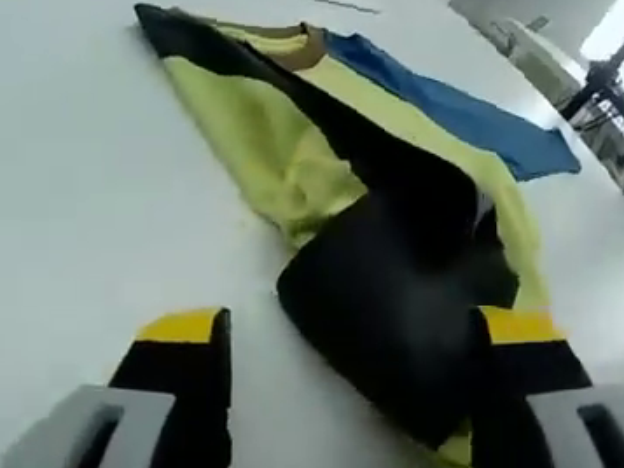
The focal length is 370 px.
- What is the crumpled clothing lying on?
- It is lying on a white tabletop.
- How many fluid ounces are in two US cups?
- There are 16 US fluid ounces in two US cups.
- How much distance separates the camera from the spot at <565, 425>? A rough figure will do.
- about 5 cm
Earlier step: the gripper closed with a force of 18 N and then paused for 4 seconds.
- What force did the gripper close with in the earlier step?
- 18 N
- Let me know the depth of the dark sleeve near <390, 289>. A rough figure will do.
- about 13 cm
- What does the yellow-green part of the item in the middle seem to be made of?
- It seems to be made of soft fabric.
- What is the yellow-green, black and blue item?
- It is a garment that looks like a long-sleeved shirt.
